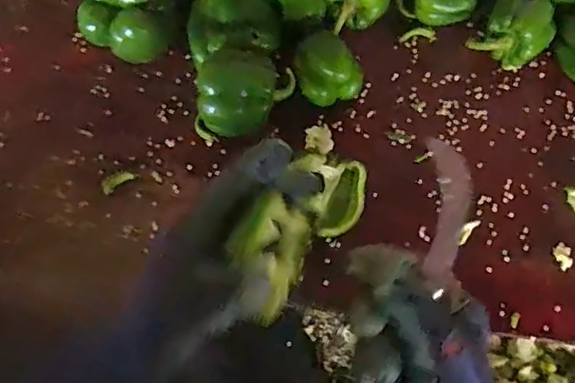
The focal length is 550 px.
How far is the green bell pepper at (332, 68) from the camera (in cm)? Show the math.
Endpoints: (311, 32), (335, 104)
True span: about 7.3 cm
Span in pixels = sqrt((335 - 311)^2 + (104 - 32)^2) = 76 px
Depth = focal length * true span / span in pixels = 550 * 7.3 / 76 = 52.8 cm
